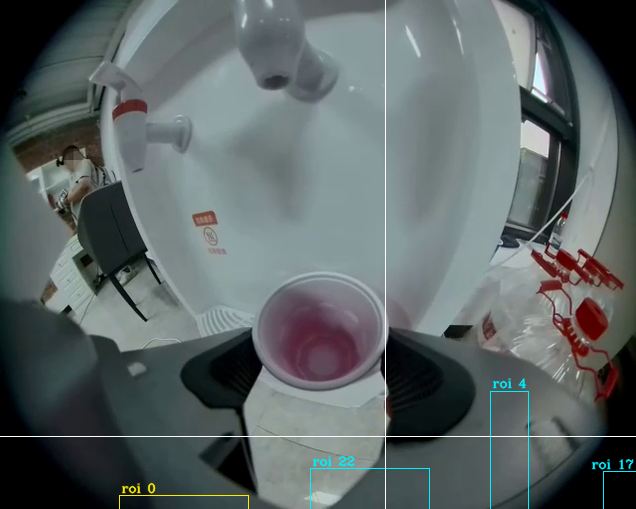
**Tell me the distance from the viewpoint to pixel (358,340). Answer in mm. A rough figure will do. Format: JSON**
{"result_mm": 83}

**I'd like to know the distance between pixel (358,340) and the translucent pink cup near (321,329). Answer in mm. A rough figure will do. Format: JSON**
{"result_mm": 26}

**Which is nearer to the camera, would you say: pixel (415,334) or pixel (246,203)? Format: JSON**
{"result": "pixel (415,334)"}

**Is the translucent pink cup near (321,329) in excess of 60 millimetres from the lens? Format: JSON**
{"result": true}

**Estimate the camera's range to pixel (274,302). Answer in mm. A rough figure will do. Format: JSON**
{"result_mm": 81}

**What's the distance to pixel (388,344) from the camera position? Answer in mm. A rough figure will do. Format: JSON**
{"result_mm": 66}

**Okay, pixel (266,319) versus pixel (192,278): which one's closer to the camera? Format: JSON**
{"result": "pixel (266,319)"}

